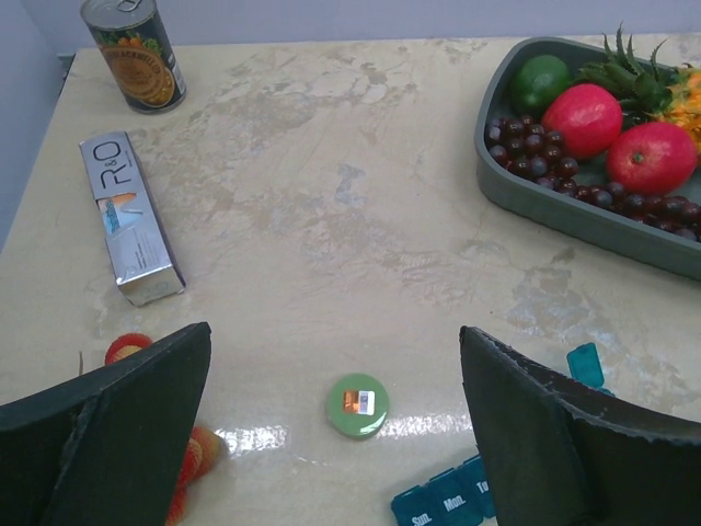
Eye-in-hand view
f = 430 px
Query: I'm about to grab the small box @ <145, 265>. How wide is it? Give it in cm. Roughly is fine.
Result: Around 5 cm.
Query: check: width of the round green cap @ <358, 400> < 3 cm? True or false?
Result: False.
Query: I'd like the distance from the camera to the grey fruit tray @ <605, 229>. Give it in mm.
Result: Around 402 mm.
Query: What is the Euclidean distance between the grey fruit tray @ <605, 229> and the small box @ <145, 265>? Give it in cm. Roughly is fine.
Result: Around 42 cm.
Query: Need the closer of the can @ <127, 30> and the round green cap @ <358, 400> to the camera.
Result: The round green cap.
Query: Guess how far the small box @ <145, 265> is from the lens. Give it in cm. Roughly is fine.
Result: Around 37 cm.
